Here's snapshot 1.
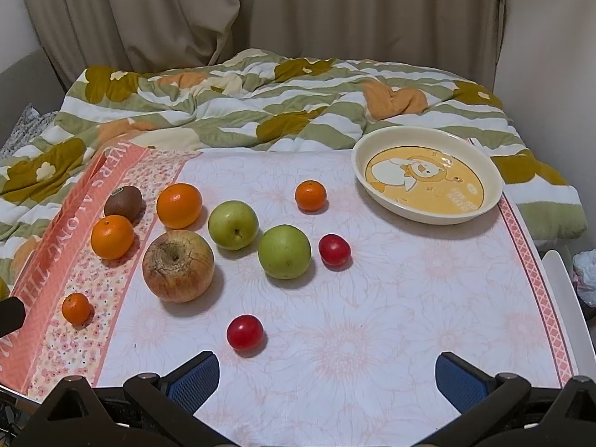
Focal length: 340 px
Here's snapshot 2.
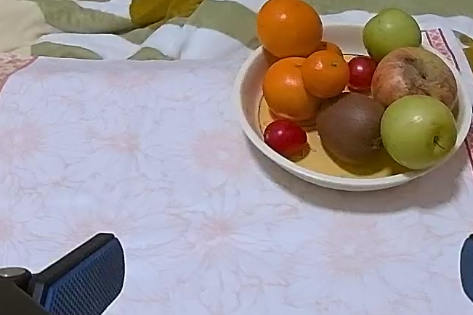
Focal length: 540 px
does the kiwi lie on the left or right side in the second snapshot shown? right
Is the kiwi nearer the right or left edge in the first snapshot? left
